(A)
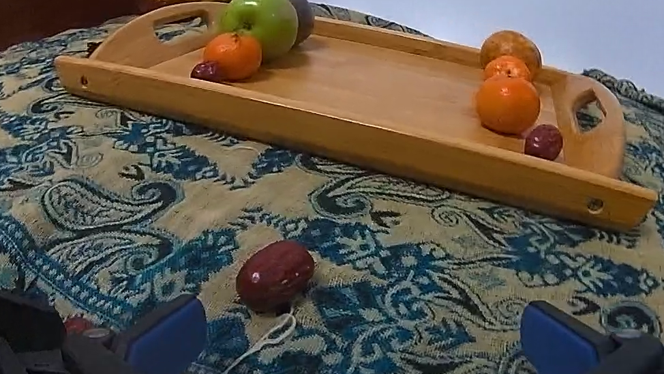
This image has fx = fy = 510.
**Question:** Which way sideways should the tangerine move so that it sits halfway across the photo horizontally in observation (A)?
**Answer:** left

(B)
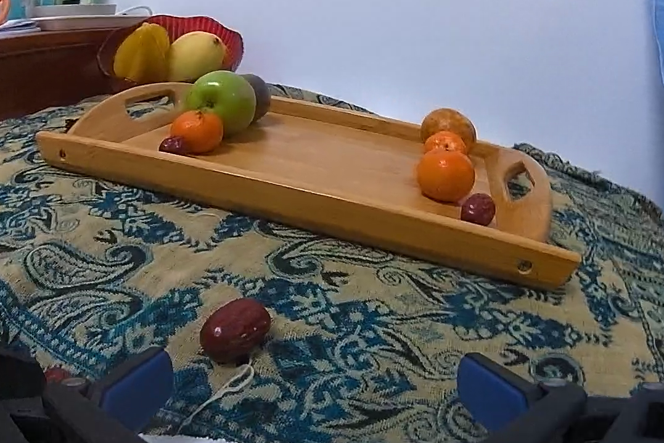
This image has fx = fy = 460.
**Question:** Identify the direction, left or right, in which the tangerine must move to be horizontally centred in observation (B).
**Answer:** left

